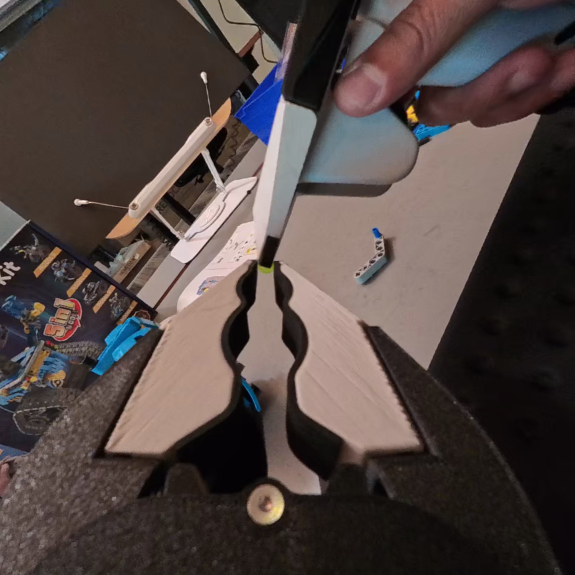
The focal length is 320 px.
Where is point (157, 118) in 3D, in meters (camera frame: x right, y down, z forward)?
(-0.219, -0.283, 0.536)

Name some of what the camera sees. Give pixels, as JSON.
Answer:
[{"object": "tiny lime-green pin", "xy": [264, 269]}]

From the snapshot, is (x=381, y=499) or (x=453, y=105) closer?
(x=381, y=499)

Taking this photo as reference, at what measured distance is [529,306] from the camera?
0.159 meters

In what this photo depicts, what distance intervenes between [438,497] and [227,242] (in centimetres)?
50.3

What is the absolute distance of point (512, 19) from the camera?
12.6 cm

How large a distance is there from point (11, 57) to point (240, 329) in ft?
2.219

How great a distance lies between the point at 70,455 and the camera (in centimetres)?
5.9

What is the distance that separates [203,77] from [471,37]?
541 mm

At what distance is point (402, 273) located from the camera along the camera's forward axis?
251 mm

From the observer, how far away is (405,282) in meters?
0.244

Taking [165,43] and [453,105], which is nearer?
[453,105]

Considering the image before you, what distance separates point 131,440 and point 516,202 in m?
0.233

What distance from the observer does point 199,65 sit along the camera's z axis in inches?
21.93

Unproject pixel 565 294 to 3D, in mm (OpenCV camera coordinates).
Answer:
(125, 4, 153)

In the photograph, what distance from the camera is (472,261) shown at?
0.219m

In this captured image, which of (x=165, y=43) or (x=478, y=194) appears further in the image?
(x=165, y=43)

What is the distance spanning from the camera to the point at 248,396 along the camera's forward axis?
0.239m
